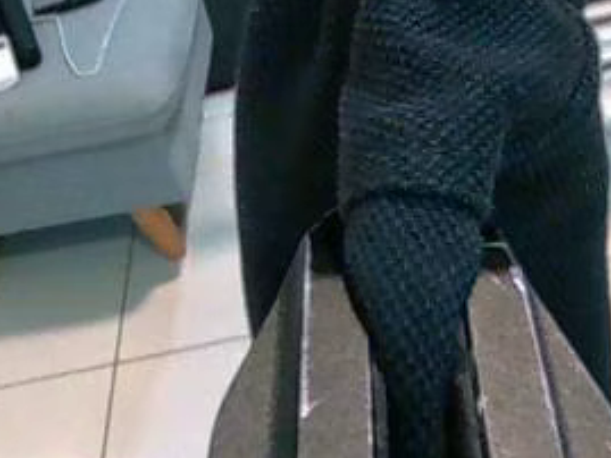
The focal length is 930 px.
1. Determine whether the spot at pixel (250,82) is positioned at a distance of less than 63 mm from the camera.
No.
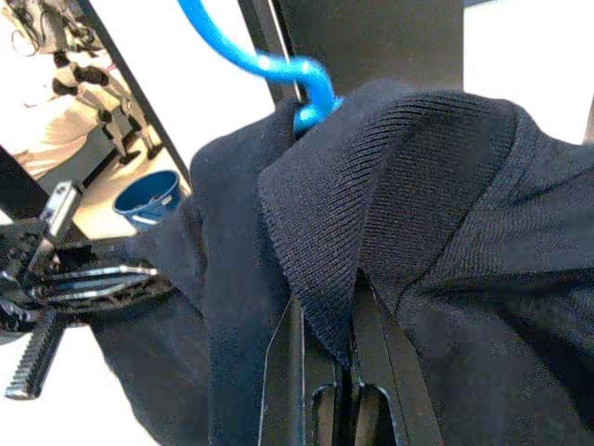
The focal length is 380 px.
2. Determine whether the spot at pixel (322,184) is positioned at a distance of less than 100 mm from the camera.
Yes.
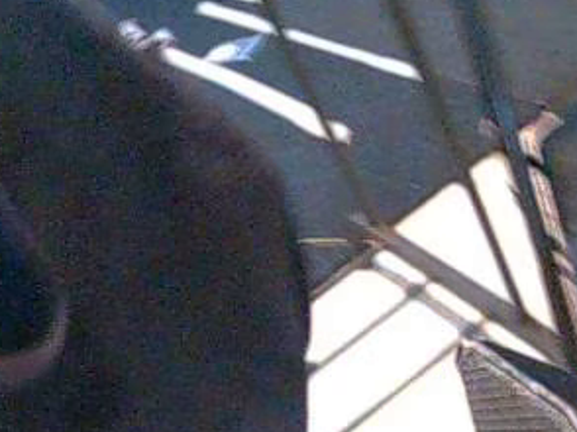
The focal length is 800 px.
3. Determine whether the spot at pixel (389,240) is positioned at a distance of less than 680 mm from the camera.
No.
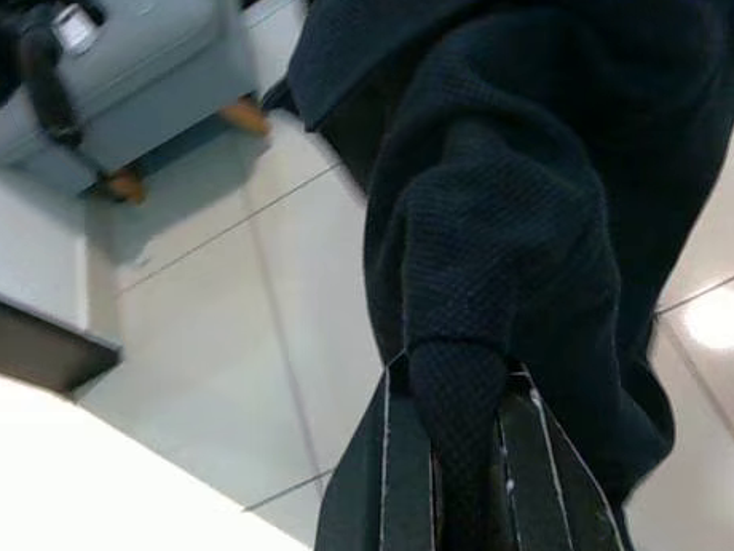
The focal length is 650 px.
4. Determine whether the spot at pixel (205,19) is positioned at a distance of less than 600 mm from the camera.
No.
